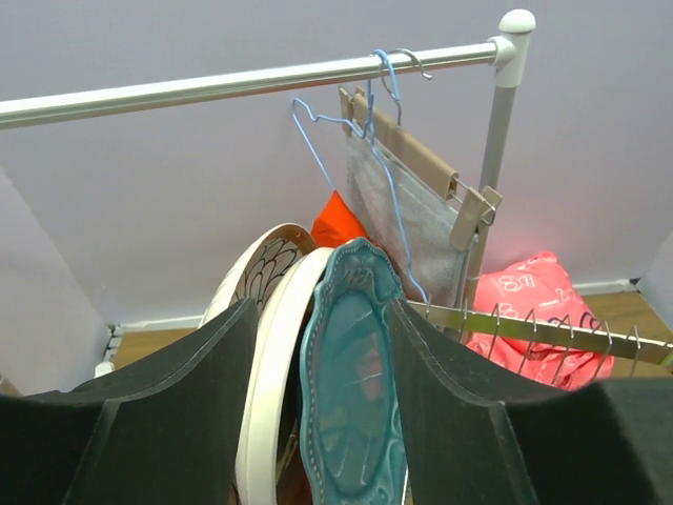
the surface at 389,251 z-depth: 20 in.
the surface at 19,103 z-depth: 12 in.
the surface at 114,84 z-depth: 22 in.
the surface at 393,69 z-depth: 14 in.
